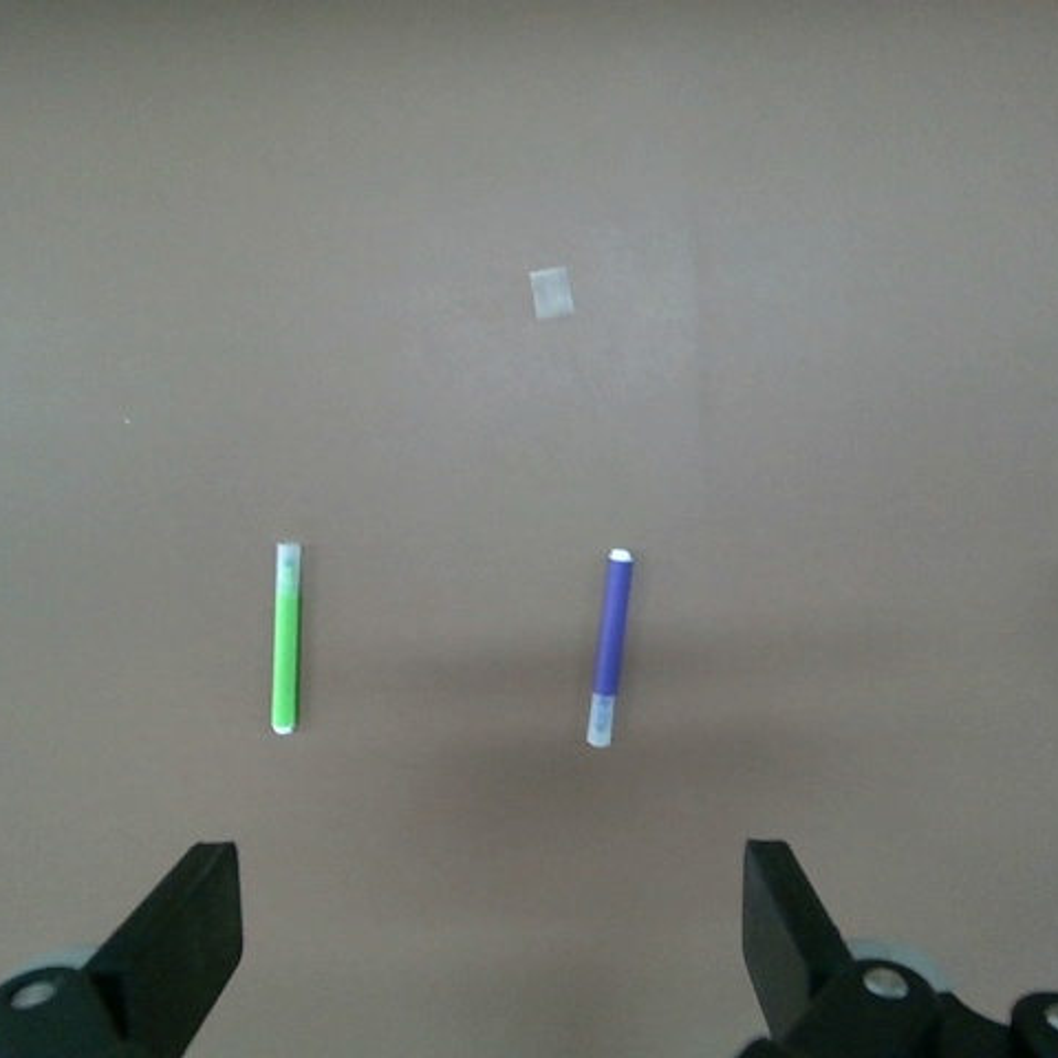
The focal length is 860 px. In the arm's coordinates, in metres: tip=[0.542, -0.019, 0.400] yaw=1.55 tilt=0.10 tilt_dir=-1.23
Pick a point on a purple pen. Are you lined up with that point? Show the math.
Purple pen: pixel (609, 649)
Spot straight below the gripper: (591, 555)
Error right in the picture: about 0.011 m
Error up in the picture: about -0.062 m
Picture right, in the arm's axes = (cos(yaw), sin(yaw)) = (cos(1.55), sin(1.55)) = (0.021, 1.000)
Picture up, in the arm's axes = (-sin(yaw), cos(yaw)) = (-1.000, 0.021)
Move = error right * picture right + error up * picture up = 0.011 * (0.021, 1.000) + (-0.062) * (-1.000, 0.021) = (0.062, 0.010) m
New position = tip + move = (0.542, -0.019) + (0.062, 0.010) = (0.604, -0.009) m
Distance to move = sqrt(0.062^2 + 0.010^2) = 0.063 m
Lined up (within 0.02 m)? 0.063 >= 0.02, so no
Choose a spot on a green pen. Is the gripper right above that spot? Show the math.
Green pen: pixel (289, 640)
Spot straight below the gripper: (591, 555)
Error right in the picture: about -0.206 m
Error up in the picture: about -0.055 m
Picture right, in the arm's axes = (cos(yaw), sin(yaw)) = (cos(1.55), sin(1.55)) = (0.021, 1.000)
Picture up, in the arm's axes = (-sin(yaw), cos(yaw)) = (-1.000, 0.021)
Move = error right * picture right + error up * picture up = -0.206 * (0.021, 1.000) + (-0.055) * (-1.000, 0.021) = (0.051, -0.207) m
New position = tip + move = (0.542, -0.019) + (0.051, -0.207) = (0.593, -0.226) m
Distance to move = sqrt(0.051^2 + (-0.207)^2) = 0.213 m
Lined up (within 0.02 m)? 0.213 >= 0.02, so no
